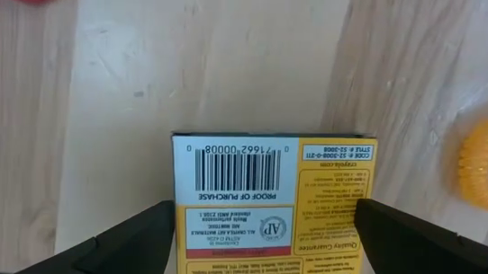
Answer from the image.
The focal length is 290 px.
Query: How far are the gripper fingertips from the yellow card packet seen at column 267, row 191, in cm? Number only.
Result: 1.5
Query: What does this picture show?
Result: A dark two-fingered gripper is positioned around a yellow box with a barcode and printed labels, on a light wooden surface.
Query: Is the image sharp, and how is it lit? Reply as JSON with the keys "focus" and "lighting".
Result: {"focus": "slightly soft, with only the larger print readable", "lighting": "moderate and fairly even, with a few pale reflections on the table"}
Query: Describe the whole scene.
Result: A yellow box printed with a barcode, white panels and small text sits on a pale wood-grain surface, with the dark fingers of a gripper on either side of its lower part. A blurry orange-yellow object is partly visible at the right edge. Bits of red and dark objects show at the top left.
